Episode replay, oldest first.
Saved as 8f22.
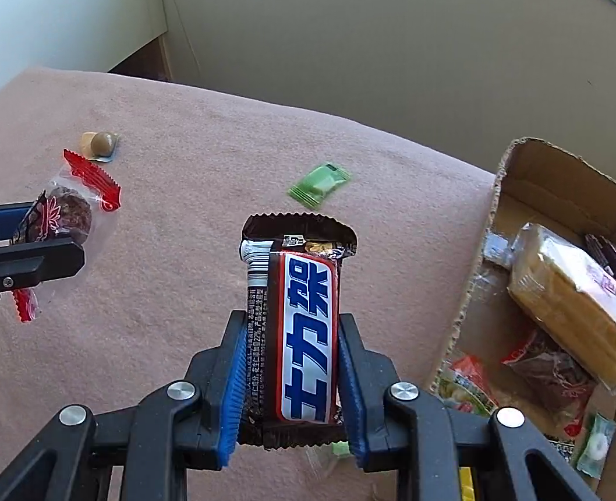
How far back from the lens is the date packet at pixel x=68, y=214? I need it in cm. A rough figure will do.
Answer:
13 cm.
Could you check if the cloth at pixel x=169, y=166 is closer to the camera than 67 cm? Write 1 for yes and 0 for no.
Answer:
1
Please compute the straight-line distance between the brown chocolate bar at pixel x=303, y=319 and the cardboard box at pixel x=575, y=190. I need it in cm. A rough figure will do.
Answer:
26 cm.
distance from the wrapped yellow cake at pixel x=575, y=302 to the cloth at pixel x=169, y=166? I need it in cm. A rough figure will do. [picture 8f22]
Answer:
30 cm.
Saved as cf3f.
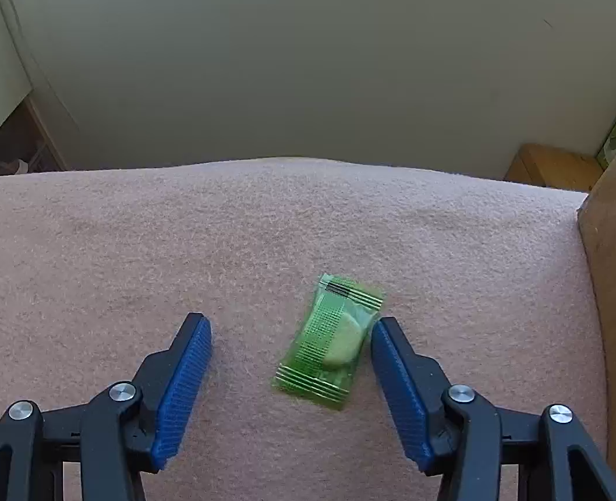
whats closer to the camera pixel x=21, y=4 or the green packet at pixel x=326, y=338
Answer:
The green packet at pixel x=326, y=338.
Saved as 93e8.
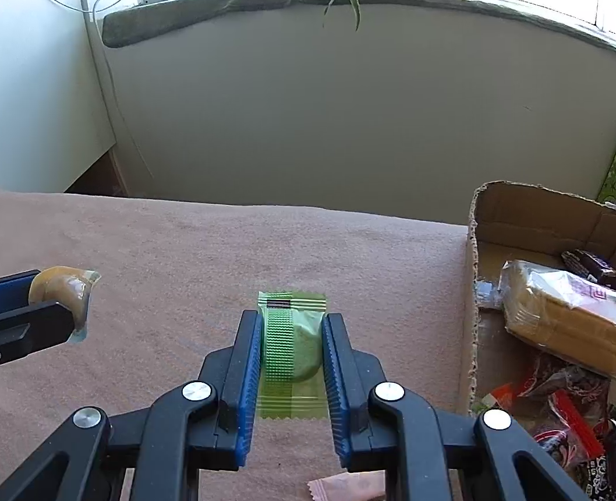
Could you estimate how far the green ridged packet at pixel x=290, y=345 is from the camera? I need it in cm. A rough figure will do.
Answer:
12 cm.
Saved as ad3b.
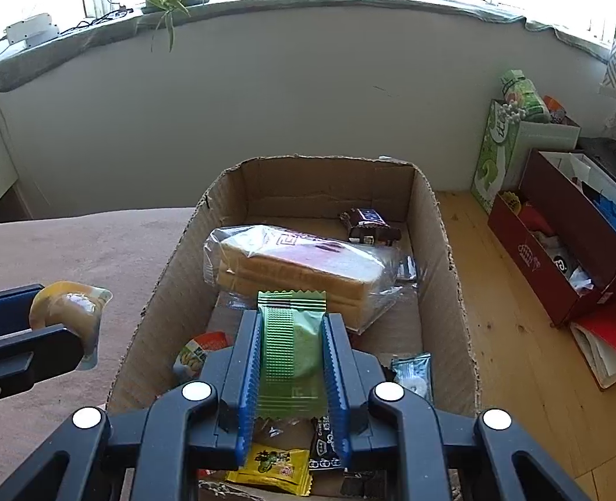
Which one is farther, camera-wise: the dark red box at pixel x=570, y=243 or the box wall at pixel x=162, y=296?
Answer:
The dark red box.
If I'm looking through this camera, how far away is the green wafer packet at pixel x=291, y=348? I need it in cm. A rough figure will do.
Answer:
12 cm.
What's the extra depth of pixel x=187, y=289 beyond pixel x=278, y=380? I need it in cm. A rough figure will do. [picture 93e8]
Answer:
16 cm.
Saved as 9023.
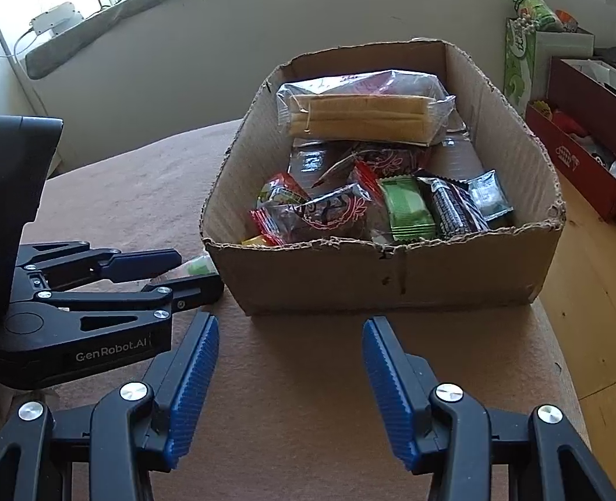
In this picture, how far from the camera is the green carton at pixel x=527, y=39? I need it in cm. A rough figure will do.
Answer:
55 cm.
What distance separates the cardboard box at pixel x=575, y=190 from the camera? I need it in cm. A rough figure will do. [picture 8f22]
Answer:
23 cm.
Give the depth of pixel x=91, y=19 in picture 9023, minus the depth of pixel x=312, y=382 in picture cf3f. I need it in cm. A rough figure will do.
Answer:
44 cm.
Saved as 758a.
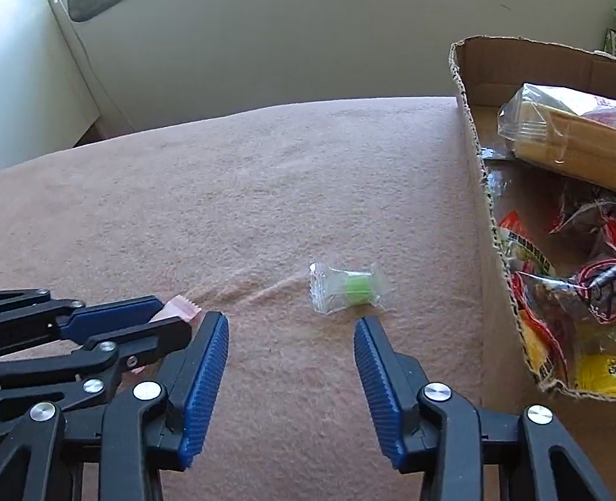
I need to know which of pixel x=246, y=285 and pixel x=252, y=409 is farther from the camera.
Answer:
Pixel x=246, y=285.
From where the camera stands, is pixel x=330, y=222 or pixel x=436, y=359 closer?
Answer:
Pixel x=436, y=359.
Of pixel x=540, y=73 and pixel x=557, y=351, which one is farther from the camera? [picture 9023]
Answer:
Pixel x=540, y=73.
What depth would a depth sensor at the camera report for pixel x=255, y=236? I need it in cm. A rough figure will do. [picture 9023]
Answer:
22 cm.
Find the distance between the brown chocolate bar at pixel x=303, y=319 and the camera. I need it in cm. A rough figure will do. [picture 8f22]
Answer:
11 cm.
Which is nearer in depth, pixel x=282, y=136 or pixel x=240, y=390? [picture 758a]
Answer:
Pixel x=240, y=390.
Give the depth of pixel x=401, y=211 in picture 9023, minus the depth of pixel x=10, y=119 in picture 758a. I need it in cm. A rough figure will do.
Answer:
-29 cm.
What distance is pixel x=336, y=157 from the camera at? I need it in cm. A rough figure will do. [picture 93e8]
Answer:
71 cm.
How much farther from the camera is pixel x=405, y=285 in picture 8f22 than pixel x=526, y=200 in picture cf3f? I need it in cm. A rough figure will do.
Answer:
6 cm.
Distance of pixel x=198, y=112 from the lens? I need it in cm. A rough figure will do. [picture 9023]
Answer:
74 cm.
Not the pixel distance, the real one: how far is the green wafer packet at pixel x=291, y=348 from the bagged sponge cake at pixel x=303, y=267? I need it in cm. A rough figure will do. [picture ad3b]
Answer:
8 cm.
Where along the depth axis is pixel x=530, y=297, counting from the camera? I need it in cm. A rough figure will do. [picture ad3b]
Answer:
58 cm.
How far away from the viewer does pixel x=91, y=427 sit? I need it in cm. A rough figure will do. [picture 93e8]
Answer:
6 cm.
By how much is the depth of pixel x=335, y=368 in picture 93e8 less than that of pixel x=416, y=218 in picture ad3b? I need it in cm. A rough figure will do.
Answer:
20 cm.
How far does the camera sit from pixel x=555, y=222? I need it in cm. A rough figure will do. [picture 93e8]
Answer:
26 cm.
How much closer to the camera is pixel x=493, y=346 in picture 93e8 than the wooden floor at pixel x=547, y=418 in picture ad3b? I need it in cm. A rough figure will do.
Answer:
19 cm.
